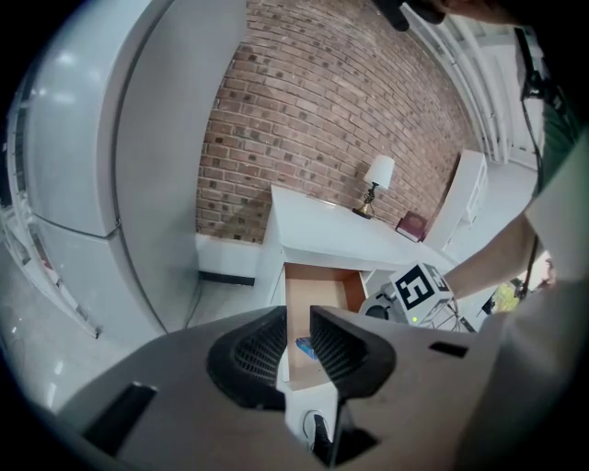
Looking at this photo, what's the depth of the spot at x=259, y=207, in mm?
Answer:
785 mm
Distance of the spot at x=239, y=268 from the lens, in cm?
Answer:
90.6 cm
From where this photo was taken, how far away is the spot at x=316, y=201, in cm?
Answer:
69.3 cm
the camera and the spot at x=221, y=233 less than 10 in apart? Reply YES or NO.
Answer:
NO
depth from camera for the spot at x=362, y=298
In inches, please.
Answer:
16.1 in
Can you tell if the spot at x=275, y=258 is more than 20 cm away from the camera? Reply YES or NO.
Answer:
YES
